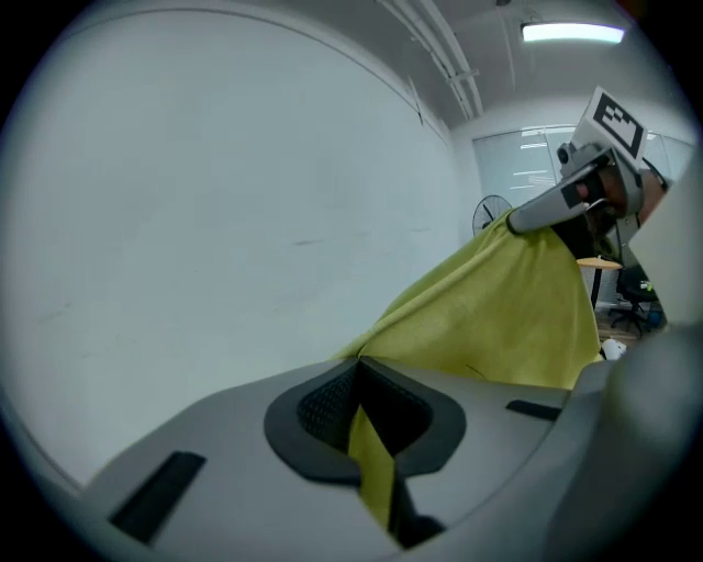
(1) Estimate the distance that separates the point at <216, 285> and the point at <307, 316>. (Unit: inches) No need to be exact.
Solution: 10 inches
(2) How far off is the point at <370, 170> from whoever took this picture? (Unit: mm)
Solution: 662 millimeters
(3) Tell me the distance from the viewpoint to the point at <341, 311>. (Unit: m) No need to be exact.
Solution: 0.58 meters
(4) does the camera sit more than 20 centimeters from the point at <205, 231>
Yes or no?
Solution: yes
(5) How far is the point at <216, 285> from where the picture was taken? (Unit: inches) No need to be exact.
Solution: 13 inches
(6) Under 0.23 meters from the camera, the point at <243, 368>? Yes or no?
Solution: no
